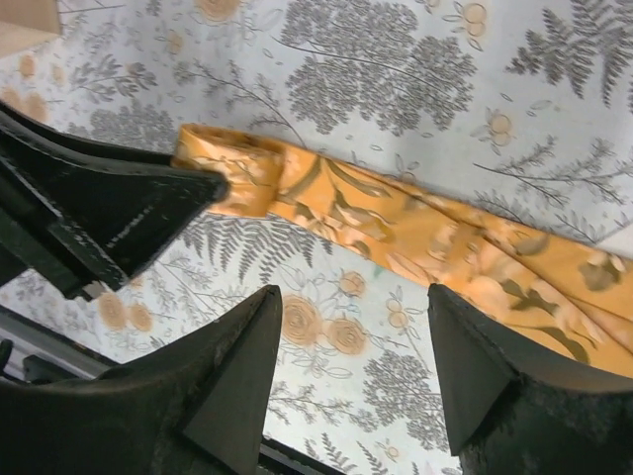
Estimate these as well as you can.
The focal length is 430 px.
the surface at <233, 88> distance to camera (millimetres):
309
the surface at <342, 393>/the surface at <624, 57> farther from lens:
surface at <342, 393>
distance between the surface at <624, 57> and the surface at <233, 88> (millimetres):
237
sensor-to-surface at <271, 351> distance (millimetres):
135
